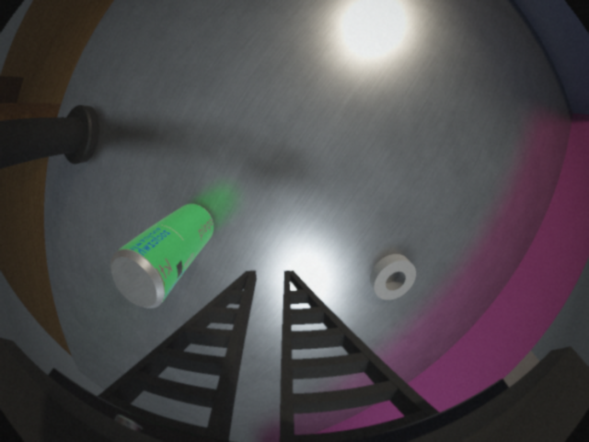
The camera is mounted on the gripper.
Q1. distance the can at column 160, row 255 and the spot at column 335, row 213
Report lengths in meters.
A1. roughly 0.190 metres

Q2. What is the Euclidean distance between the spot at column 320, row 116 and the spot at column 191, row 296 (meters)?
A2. roughly 0.302 metres

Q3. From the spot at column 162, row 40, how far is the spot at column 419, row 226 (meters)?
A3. roughly 0.422 metres

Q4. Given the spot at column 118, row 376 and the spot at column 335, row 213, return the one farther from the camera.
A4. the spot at column 118, row 376

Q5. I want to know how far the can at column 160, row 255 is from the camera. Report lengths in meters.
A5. roughly 0.138 metres

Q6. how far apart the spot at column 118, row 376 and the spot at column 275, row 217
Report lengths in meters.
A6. roughly 0.774 metres

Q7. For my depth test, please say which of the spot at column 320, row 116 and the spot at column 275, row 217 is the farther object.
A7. the spot at column 275, row 217

